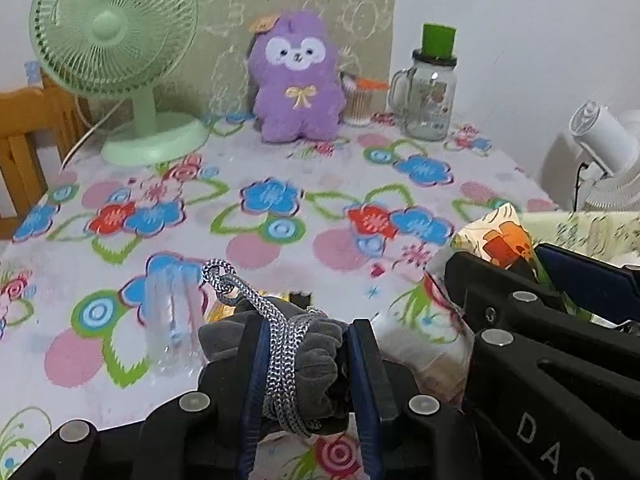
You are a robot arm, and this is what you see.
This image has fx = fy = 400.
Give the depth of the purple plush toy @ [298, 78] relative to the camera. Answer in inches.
about 22.0 inches
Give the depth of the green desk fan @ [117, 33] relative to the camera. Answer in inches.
about 15.0 inches
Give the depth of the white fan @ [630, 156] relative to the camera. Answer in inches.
about 24.4 inches
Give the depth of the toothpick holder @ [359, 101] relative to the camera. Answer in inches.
about 24.8 inches
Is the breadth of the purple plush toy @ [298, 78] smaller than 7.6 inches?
yes
